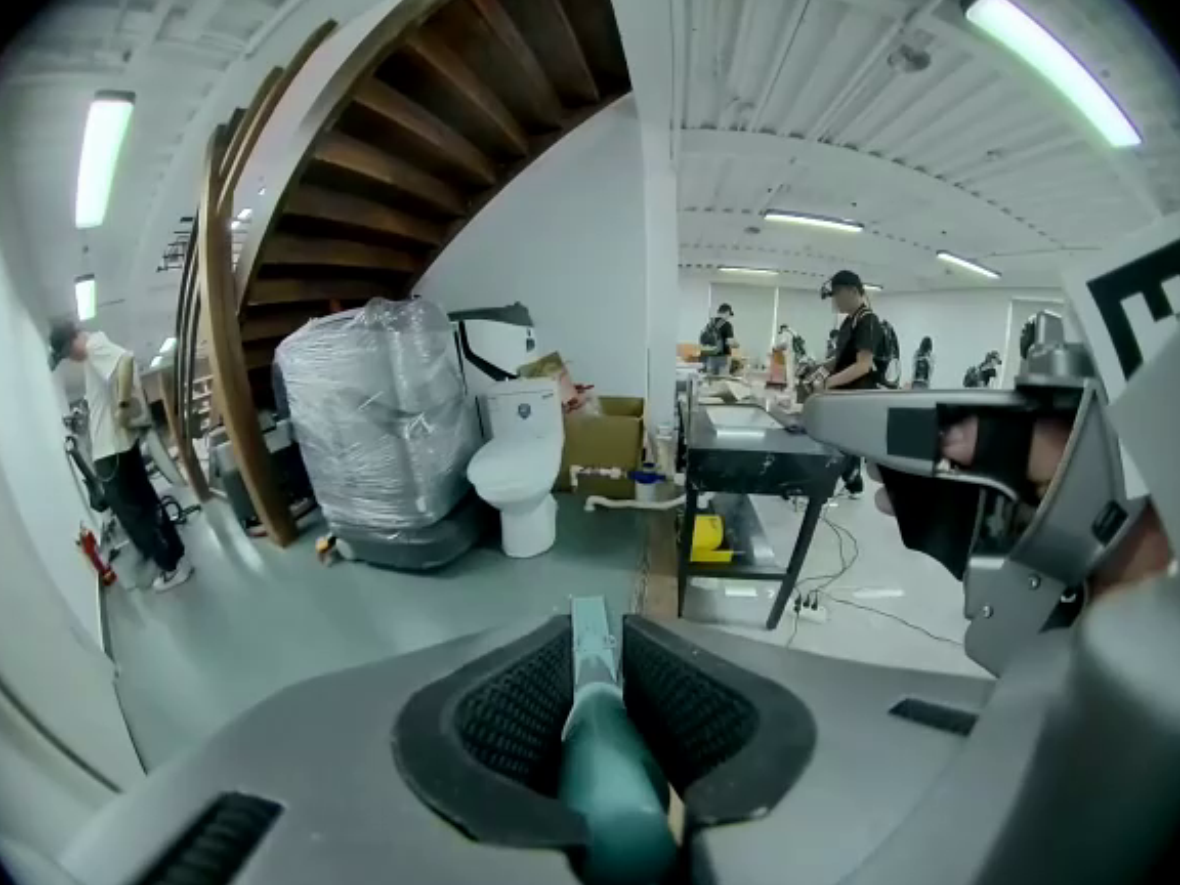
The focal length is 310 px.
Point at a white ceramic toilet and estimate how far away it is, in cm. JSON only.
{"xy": [515, 470], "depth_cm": 124.6}
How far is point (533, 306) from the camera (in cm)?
205.3
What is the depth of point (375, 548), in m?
1.250
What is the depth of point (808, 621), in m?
1.282
